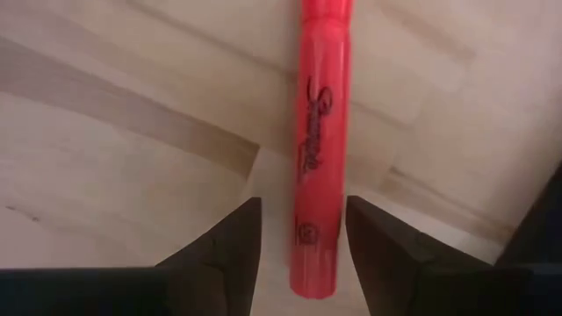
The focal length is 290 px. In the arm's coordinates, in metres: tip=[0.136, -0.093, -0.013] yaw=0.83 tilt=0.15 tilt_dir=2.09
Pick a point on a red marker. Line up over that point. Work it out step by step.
Red marker: pixel (325, 42)
Where the gripper would land: (305, 208)
Offset right in the image ≈ 0.004 m
Offset up in the image ≈ 0.059 m
Image right, in the arm's axes = (cos(yaw), sin(yaw)) = (cos(0.83), sin(0.83)) = (0.675, 0.738)
Image up, in the arm's axes = (-sin(yaw), cos(yaw)) = (-0.738, 0.675)
Move = offset right * image right + offset up * image up = 0.004 * (0.675, 0.738) + 0.059 * (-0.738, 0.675) = (-0.041, 0.043) m
New position = tip + move = (0.136, -0.093) + (-0.041, 0.043) = (0.095, -0.050) m
Length of the move = sqrt((-0.041)^2 + 0.043^2) = 0.059 m
Lined up already (within 0.02 m)? 0.059 >= 0.02, so no
